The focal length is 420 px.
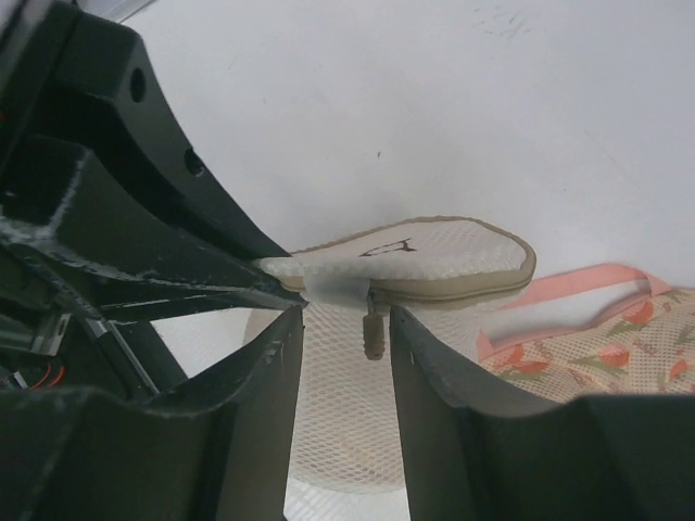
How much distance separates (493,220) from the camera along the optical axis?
40.0 centimetres

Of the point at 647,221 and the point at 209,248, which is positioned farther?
the point at 647,221

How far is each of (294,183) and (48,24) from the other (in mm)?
329

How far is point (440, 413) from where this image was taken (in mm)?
68

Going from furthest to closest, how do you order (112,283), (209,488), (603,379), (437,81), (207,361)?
(437,81) → (207,361) → (603,379) → (112,283) → (209,488)

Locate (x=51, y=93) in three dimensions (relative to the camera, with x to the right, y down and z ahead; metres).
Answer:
(-0.061, -0.035, 0.086)

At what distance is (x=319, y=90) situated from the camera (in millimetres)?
429

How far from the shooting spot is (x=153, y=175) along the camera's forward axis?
0.365 feet

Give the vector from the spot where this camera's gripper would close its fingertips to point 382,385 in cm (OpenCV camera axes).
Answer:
(1.9, 4.3, 6.4)

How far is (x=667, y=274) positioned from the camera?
1.263 ft

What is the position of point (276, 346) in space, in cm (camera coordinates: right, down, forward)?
(-1.8, 2.0, 10.3)

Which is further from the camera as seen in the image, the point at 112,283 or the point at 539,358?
the point at 539,358

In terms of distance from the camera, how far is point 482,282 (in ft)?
0.519

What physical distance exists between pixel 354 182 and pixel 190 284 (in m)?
0.300

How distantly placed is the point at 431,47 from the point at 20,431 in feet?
1.574

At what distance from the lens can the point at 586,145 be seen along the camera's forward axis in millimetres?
409

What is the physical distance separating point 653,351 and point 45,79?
0.420 metres

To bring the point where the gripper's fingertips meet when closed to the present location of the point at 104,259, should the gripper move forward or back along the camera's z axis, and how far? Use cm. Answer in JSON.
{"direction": "back", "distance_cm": 5.5}

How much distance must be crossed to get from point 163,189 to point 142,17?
0.451m

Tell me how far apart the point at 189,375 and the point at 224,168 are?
0.656 ft

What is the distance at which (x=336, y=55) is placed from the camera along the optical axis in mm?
436

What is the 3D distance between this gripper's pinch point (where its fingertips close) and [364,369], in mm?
68

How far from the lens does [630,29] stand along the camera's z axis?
43.0 centimetres

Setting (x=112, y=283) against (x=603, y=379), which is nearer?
(x=112, y=283)

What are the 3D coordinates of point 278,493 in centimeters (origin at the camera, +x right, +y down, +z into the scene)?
(-1.6, 5.3, 9.8)

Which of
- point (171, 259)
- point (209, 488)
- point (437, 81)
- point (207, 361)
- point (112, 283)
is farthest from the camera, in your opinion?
point (437, 81)

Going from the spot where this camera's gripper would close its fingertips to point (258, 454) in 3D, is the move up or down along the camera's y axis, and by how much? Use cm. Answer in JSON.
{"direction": "down", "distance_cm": 1.7}
